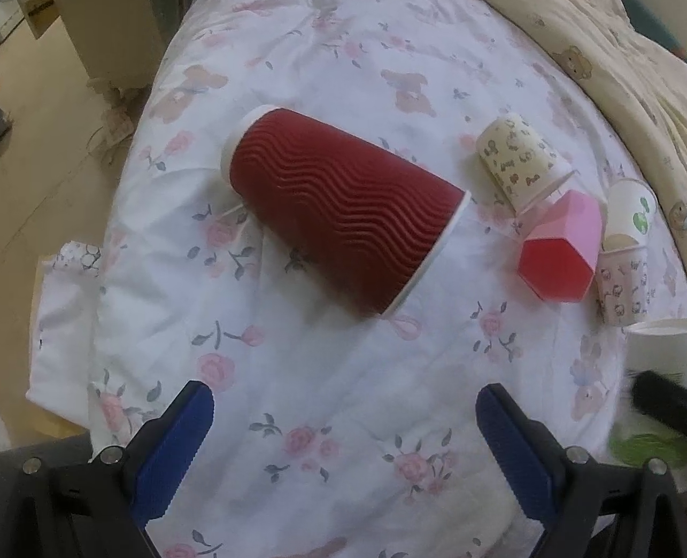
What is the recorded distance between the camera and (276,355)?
0.595 feet

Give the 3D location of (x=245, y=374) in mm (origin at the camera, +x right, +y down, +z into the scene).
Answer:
(-54, 52, 171)

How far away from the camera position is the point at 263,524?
0.144 m

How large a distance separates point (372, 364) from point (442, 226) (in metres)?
0.097

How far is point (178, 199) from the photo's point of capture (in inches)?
7.13

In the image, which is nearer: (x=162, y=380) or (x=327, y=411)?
(x=162, y=380)

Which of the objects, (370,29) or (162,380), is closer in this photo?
(162,380)

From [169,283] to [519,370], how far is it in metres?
0.250

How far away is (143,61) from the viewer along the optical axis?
1.859 ft

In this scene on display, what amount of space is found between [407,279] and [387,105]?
0.191 metres

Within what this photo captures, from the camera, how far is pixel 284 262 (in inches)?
7.91

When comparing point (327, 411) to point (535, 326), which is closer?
point (327, 411)

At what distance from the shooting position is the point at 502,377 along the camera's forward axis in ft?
0.714

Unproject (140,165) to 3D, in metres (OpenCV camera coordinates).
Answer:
(-0.138, -0.079, 0.185)

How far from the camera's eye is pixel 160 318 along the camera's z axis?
16.3 centimetres

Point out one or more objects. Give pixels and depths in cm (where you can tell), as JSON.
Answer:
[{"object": "beige quilt", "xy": [637, 84]}, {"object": "red ribbed cup", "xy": [343, 218], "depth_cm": 15.2}, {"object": "floral bedsheet", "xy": [343, 378], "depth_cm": 18.9}]

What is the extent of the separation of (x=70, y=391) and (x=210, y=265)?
0.511 meters

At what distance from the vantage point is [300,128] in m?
0.163
